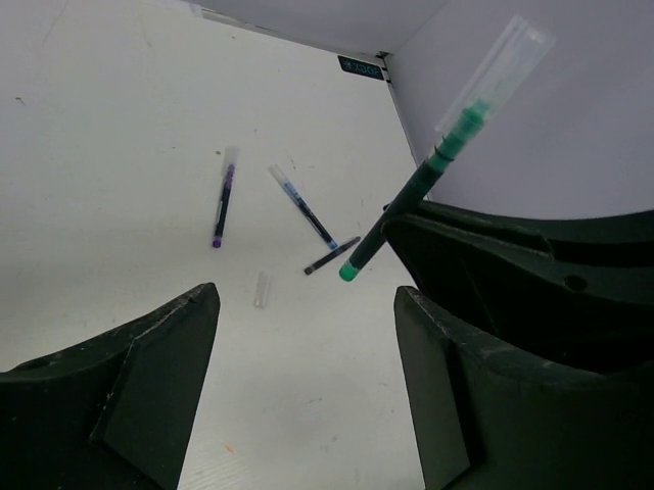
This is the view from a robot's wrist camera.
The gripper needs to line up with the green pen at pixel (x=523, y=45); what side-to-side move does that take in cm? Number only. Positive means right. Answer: 6.7
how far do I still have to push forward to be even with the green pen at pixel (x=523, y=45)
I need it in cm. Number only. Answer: 4.4
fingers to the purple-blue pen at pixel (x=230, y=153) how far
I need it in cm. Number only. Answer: 41.0
